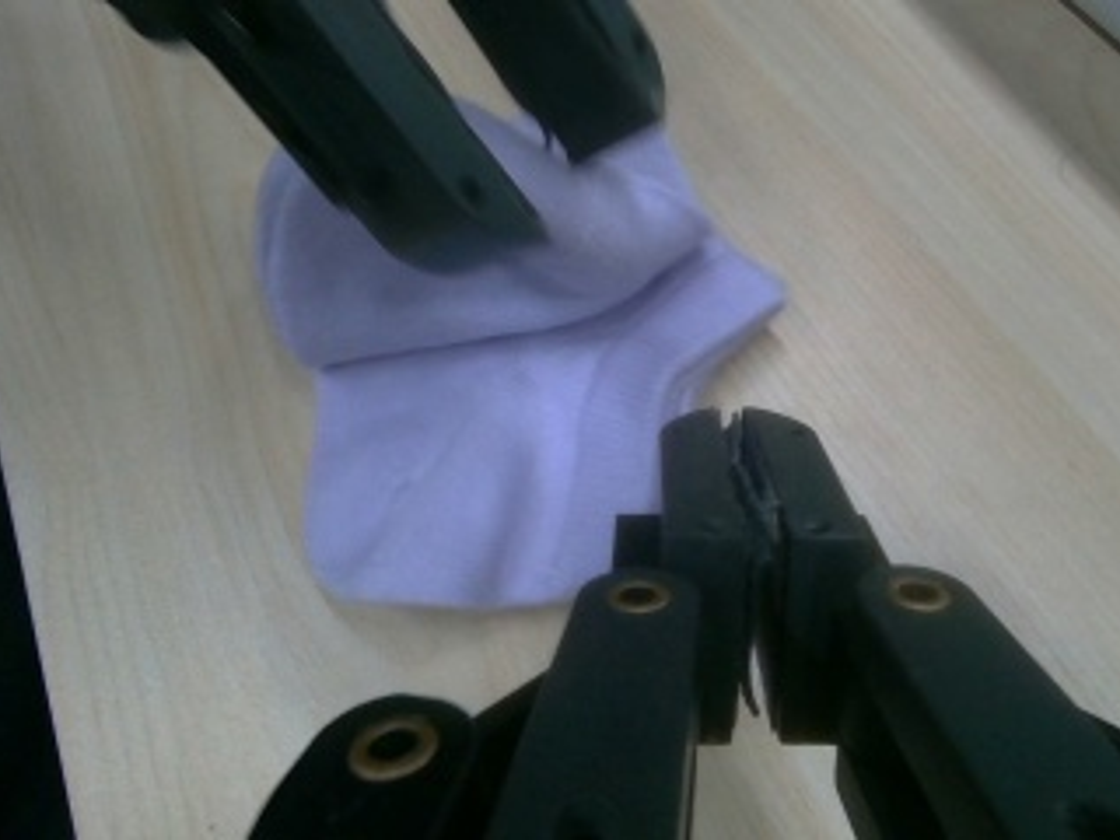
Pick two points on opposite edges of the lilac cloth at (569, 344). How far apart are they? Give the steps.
Real size ≈ 9.1 cm
Edge pixels: (320, 388), (775, 309)
Size in pixels = √((775 − 320)² + (388 − 309)²) = 462 px
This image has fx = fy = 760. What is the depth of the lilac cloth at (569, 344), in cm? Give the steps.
Distance = focal length × real size ÷ size in pixels = 760 × 9.1 ÷ 462 = 15.0 cm
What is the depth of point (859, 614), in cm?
6.3
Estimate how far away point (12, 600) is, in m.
0.22
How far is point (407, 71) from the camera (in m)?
0.09
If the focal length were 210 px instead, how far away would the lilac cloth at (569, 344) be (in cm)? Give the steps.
Distance = focal length × real size ÷ size in pixels = 210 × 9.1 ÷ 462 = 4.1 cm
